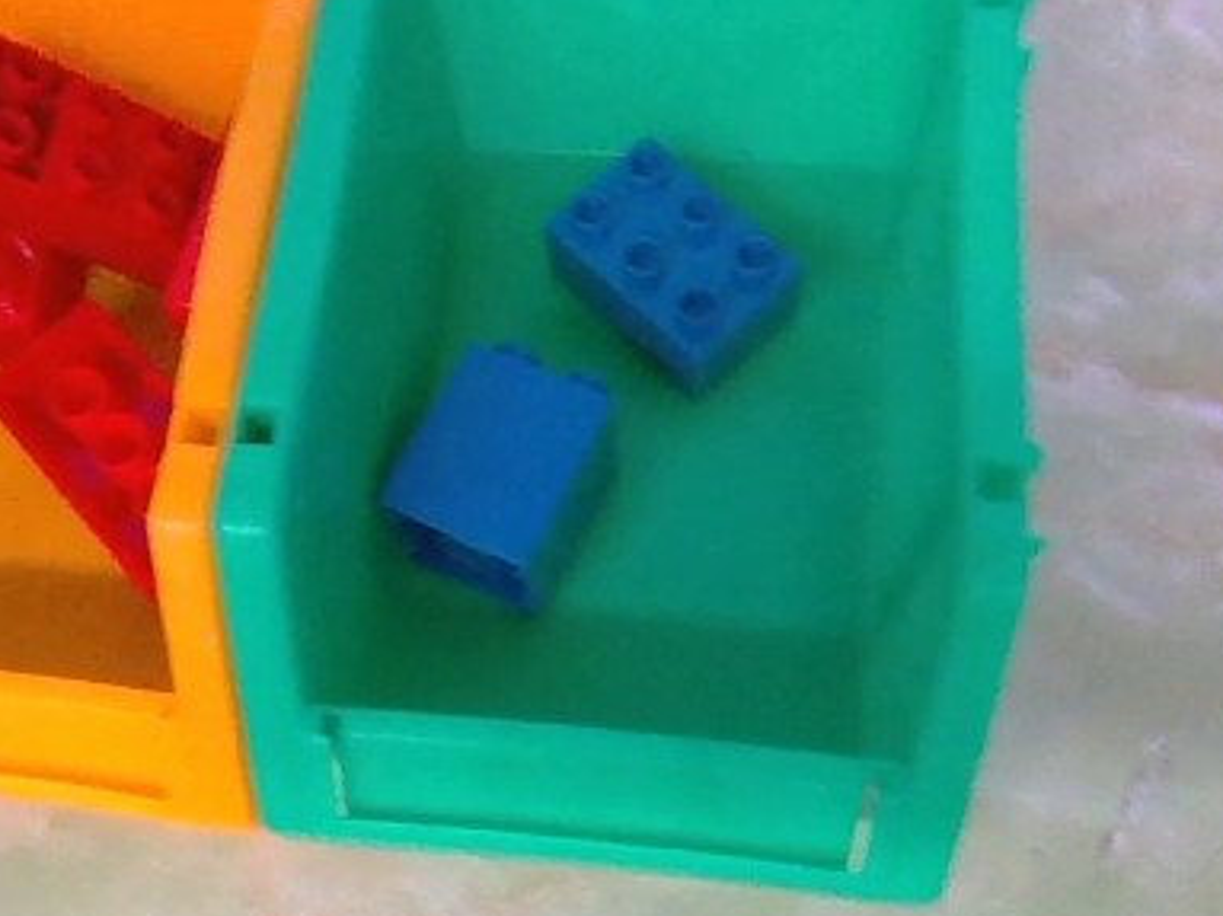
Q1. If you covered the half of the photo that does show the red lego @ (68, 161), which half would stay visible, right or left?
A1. Right

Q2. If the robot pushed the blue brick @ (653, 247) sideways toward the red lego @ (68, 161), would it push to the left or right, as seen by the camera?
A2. Left

